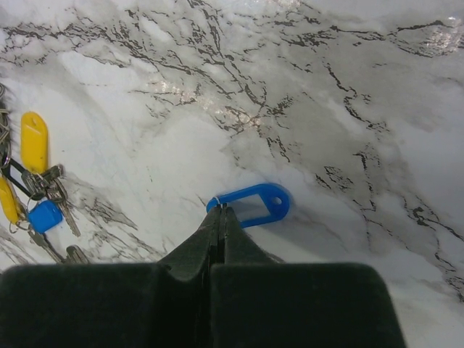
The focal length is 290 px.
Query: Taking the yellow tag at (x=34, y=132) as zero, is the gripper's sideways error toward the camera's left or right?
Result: right
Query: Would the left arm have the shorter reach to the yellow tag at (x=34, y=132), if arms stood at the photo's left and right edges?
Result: yes
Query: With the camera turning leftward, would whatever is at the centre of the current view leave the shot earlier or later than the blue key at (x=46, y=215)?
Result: earlier
